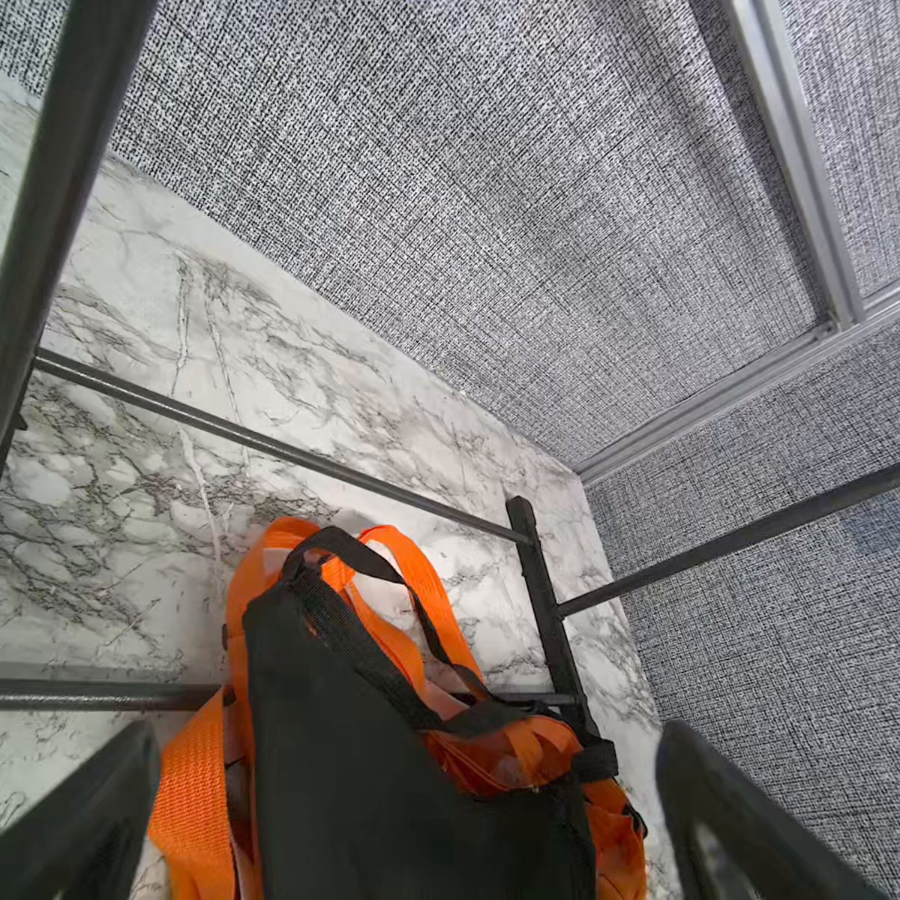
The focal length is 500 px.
Side of the orange webbing strap at (190, 832) with respect to the end effector: left or right?
=> left
How long is a straight line from the fingertips to the bag at (409, 792)? (Unit: inches) A rough figure will do.
=> approx. 8 in
Along the approach direction, how far is the orange webbing strap at (190, 832) past the fingertips? (Unit: inches) A rough figure will do.
=> approx. 3 in
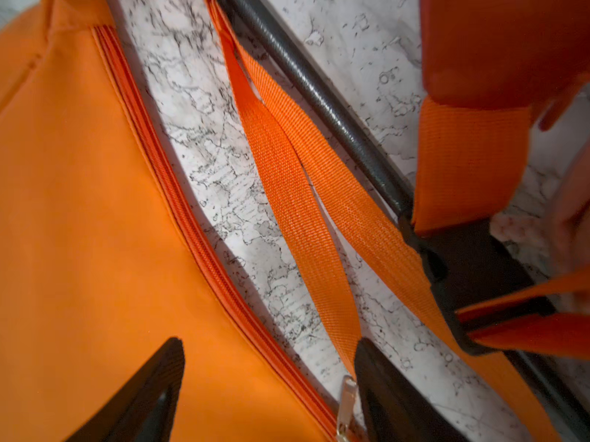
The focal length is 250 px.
Side of the strap at (366, 227) with respect to the end effector: left or right?
=> right
